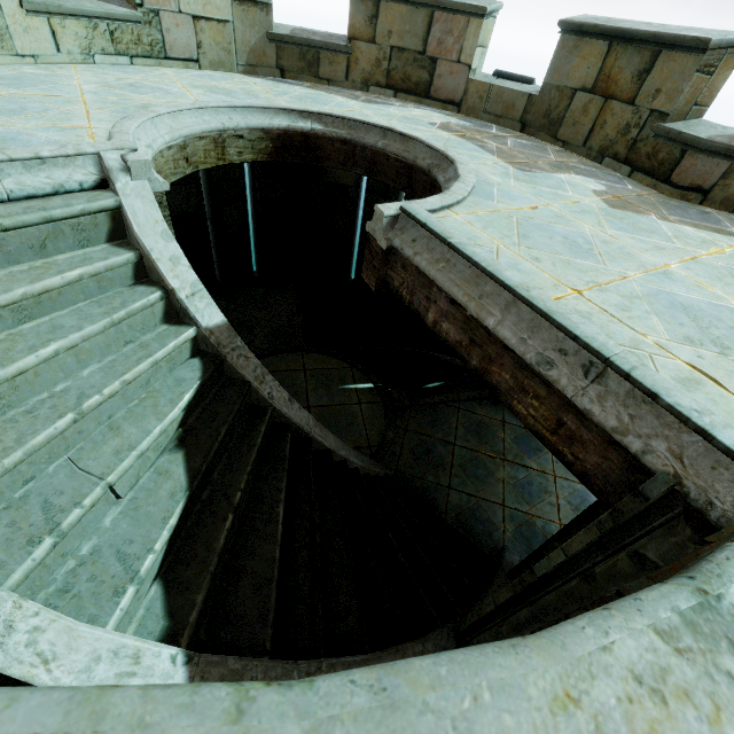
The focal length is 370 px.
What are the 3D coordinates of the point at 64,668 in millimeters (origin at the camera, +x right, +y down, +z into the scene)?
(-1533, 1527, 1861)

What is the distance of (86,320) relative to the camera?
8.66ft

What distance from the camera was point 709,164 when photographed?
4234 mm

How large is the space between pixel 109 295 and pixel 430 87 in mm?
6829

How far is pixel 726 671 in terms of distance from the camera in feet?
2.86

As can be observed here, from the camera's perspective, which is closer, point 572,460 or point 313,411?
point 572,460

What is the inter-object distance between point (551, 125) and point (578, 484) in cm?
612

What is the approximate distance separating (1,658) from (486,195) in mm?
4635

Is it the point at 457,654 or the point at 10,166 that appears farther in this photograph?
the point at 10,166

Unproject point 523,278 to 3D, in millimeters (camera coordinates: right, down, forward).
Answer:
(1050, -596, 2461)

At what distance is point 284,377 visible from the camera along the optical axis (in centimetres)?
754

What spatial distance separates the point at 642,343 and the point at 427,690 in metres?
2.12

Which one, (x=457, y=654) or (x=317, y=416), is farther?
(x=317, y=416)

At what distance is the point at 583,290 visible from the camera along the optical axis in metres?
2.45

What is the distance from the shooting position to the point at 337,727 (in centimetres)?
71

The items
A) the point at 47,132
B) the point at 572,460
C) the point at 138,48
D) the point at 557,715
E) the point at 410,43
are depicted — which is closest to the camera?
the point at 557,715

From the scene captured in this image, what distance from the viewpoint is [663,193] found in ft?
15.1

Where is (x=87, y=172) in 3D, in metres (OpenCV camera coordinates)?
(-2.14, -1.49, 2.81)

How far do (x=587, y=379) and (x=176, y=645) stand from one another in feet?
9.43

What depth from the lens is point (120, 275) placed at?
2895 millimetres

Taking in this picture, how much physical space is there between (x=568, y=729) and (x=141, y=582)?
96.6 inches

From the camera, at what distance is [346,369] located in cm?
795

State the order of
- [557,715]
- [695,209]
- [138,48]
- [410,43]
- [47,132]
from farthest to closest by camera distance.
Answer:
[410,43] > [138,48] > [695,209] > [47,132] > [557,715]
